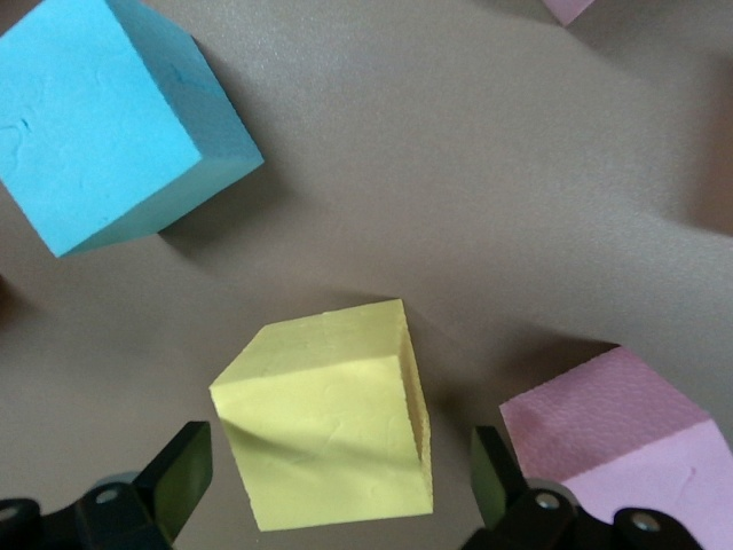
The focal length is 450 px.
Q: What move in the plane perpendicular to the gripper's axis makes the tool tip face the light blue block at <123, 132> head-on?
A) 0.062 m to the right, 0.108 m up
B) 0.062 m to the right, 0.108 m down
C) 0.062 m to the left, 0.108 m up
D) 0.062 m to the left, 0.108 m down
A: C
Q: Tell me the distance between the camera and the lilac-pink block at <607, 430>.
A) 0.055 m
B) 0.092 m
C) 0.154 m
D) 0.033 m
A: C
Q: From where this photo was taken, how far away is the yellow block at <318, 401>?
A) 0.397 m
B) 0.142 m
C) 0.662 m
D) 0.237 m
A: B
Q: wrist cam says up or down from the tool axis for the lilac-pink block at <607, 430>?
A) down
B) up
A: B
Q: Which way is the lilac-pink block at <607, 430> from the fingertips, left or right, and how far?
A) 0.093 m to the right
B) 0.093 m to the left
A: A
Q: pointing at the yellow block at <318, 401>: required horizontal and vertical move
A) 0.006 m to the left, 0.025 m down
B) 0.006 m to the left, 0.025 m up
A: B
